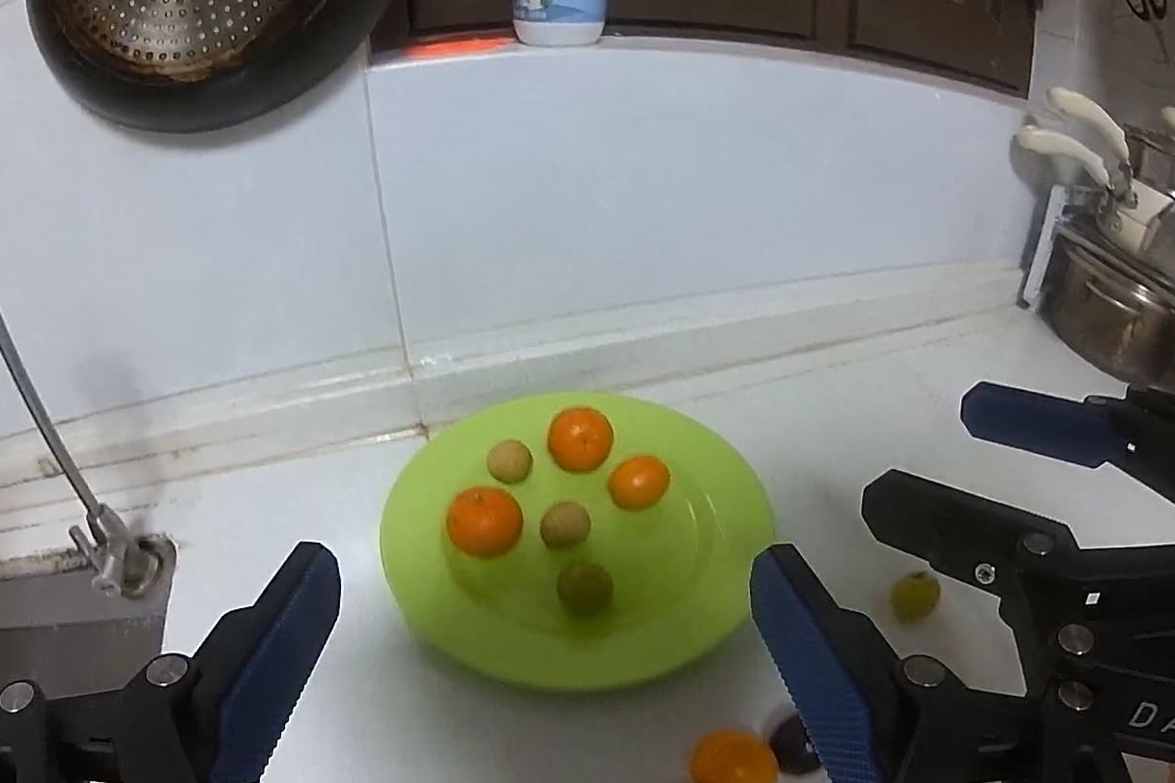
[request] I want to know how far the orange at (484, 521) is from the camera. (in centimeters) Roughly is fine.
[reply] 31cm
[request] Is the orange at (484, 521)'s width under 6cm?
[reply] yes
[request] Checking: how far is the green plate at (677, 561) from my camera right now, in centimeters? Roughly is fine.
[reply] 31cm
[request] Along the viewing direction, how far away is the green fruit at (914, 596), in centimeters? Roughly is fine.
[reply] 26cm
